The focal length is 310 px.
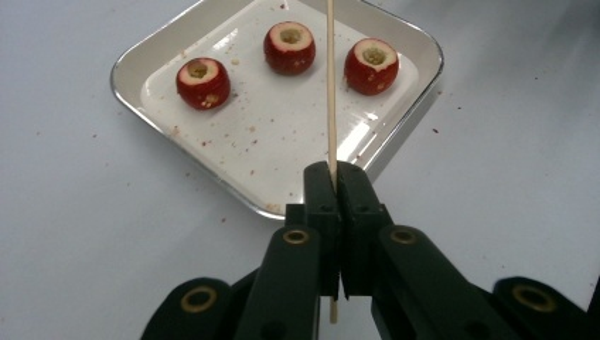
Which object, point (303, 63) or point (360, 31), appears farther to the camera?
point (360, 31)

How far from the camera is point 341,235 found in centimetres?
7.9

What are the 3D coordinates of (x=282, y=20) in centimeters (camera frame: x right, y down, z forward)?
(-1.3, -10.4, 21.4)

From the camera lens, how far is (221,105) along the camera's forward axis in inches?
7.03

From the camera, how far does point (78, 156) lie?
0.165 metres

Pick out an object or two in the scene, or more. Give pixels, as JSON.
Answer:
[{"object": "skewer", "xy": [329, 85]}]

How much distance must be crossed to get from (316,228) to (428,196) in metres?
0.102

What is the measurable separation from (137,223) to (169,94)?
0.257ft

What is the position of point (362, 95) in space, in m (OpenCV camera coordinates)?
(0.037, -0.044, 0.183)

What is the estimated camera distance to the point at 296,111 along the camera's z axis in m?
0.177

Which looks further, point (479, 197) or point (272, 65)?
point (272, 65)

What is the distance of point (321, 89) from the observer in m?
0.185

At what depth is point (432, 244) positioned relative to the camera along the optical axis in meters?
0.065

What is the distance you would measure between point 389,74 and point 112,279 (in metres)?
0.172

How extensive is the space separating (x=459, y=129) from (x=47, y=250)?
221 millimetres

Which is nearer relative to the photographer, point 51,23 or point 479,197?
point 479,197

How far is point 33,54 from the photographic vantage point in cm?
20.0

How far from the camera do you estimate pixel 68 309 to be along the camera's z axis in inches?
5.16
